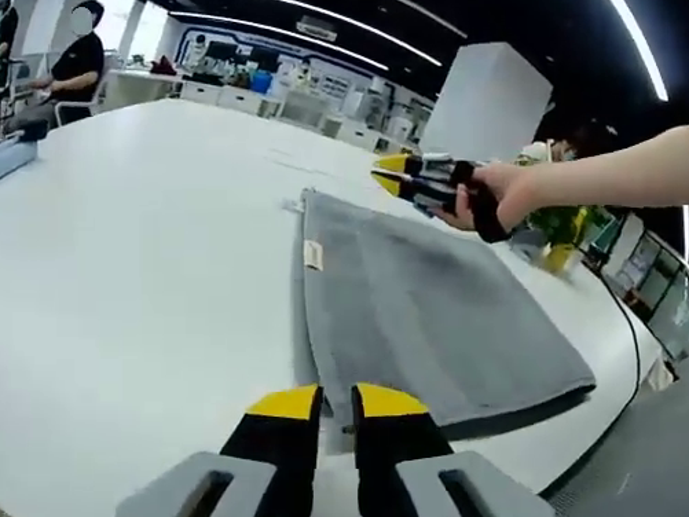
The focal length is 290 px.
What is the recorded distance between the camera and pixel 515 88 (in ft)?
8.94

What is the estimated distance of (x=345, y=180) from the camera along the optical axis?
569 mm

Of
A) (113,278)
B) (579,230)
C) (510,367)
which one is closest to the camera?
(113,278)

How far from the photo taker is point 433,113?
3706mm

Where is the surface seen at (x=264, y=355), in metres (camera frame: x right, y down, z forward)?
(-0.046, 0.056, 0.159)

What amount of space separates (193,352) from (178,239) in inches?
4.44

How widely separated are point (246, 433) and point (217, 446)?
0.05 meters

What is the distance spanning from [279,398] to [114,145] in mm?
461

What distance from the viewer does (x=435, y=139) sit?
3.55m

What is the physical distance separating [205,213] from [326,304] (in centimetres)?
15.5

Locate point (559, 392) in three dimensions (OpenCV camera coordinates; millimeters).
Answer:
(202, 128, 197)

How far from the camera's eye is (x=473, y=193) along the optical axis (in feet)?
1.00

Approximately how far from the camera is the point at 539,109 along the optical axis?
287.7 centimetres

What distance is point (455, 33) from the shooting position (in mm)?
3112

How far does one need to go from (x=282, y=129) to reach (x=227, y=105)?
189.9 cm

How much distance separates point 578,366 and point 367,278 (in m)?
0.28

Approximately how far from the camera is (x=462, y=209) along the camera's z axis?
0.31m

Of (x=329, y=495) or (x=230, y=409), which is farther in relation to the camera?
(x=230, y=409)

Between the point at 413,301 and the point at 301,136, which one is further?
the point at 301,136

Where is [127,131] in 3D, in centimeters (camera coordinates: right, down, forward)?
(-40.5, -23.3, 38.9)

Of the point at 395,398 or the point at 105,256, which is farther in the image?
the point at 105,256

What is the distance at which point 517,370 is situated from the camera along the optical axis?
0.703 ft

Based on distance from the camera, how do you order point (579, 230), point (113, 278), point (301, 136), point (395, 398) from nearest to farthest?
point (395, 398) < point (113, 278) < point (579, 230) < point (301, 136)
